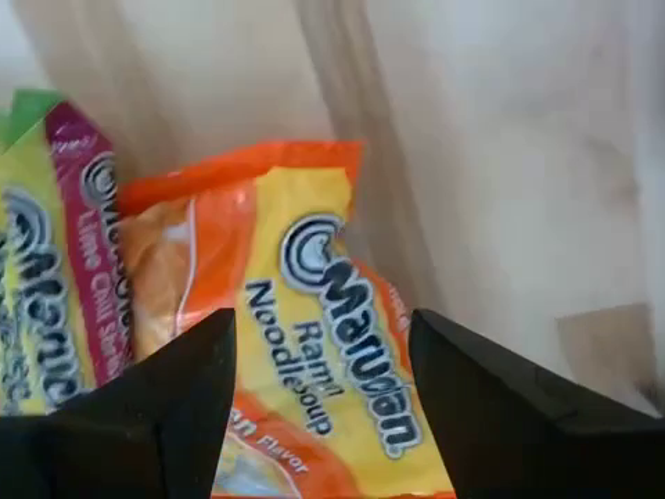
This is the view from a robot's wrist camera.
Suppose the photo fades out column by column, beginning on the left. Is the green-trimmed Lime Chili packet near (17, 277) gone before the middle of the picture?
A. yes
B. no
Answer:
A.
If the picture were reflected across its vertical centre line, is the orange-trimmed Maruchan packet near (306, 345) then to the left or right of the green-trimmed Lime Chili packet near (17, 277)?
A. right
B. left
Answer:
B.
